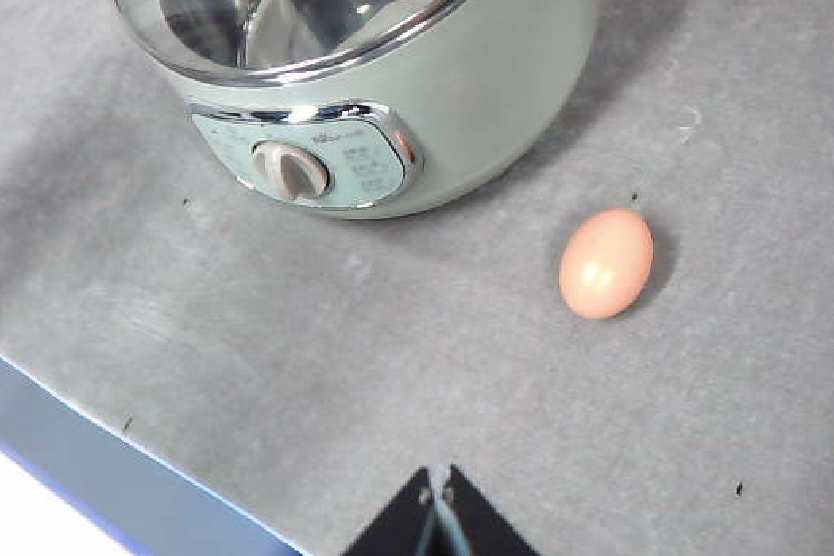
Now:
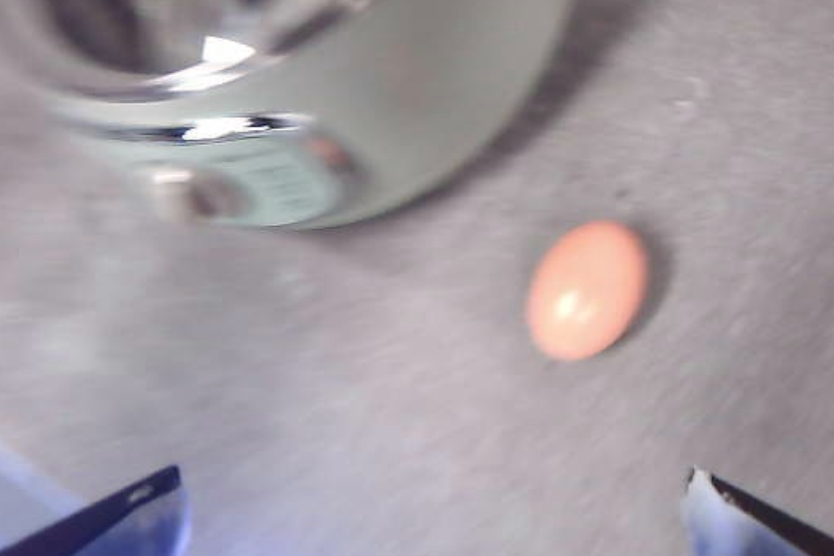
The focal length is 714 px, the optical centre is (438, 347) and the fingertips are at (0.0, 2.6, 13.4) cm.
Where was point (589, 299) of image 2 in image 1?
[608, 271]
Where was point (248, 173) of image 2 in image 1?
[338, 153]
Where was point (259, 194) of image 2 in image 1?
[345, 173]
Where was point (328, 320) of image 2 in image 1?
[385, 297]
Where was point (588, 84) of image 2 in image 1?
[605, 114]
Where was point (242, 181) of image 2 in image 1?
[331, 160]
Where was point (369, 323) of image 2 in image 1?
[421, 299]
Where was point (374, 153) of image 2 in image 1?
[435, 148]
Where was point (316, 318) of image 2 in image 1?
[375, 295]
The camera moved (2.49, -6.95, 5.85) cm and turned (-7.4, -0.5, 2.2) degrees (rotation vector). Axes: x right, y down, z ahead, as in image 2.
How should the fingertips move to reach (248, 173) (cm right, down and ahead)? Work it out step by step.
Same point in image 1: (338, 153)
Lens distortion: small
Corrected for the turn = (338, 153) rotated by (7.4, 0.5, -2.2) degrees = (330, 54)
Disparity in y = 54 - 173 = -119 px
Pixels from centre = 54 - 347 = -293 px
Depth = (focal length * move down - pixels from centre * move ahead) / disparity = (714 * (-6.95) - (-293) * 5.85) / (-119) = (-4962.3 - (-1714.05)) / (-119) = -3248.25 / (-119) = 27.3 cm
Right of the camera = (x - centre x) * depth / focal length = (248 - 438) * 27.3 / 714 = -7.3 cm
Down from the camera = (y - centre y) * depth / focal length = (173 - 347) * 27.3 / 714 = -6.7 cm
Offset = (right, down, depth) - fingertips = (-7.3, -6.7, 27.3) - (0.0, 2.6, 13.4) = (-7.3, -9.3, 13.9) cm
Between the fingers? no
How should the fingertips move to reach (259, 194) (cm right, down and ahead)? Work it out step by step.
Same point in image 1: (345, 173)
Lens distortion: small
Corrected for the turn = (345, 173) rotated by (7.4, 0.5, -2.2) degrees = (339, 76)
Disparity in y = 76 - 194 = -118 px
Pixels from centre = 76 - 347 = -271 px
Depth = (focal length * move down - pixels from centre * move ahead) / disparity = (714 * (-6.95) - (-271) * 5.85) / (-118) = (-4962.3 - (-1585.35)) / (-118) = -3376.95 / (-118) = 28.6 cm
Right of the camera = (x - centre x) * depth / focal length = (259 - 438) * 28.6 / 714 = -7.2 cm
Down from the camera = (y - centre y) * depth / focal length = (194 - 347) * 28.6 / 714 = -6.1 cm
Offset = (right, down, depth) - fingertips = (-7.2, -6.1, 28.6) - (0.0, 2.6, 13.4) = (-7.2, -8.7, 15.2) cm
Between the fingers? no
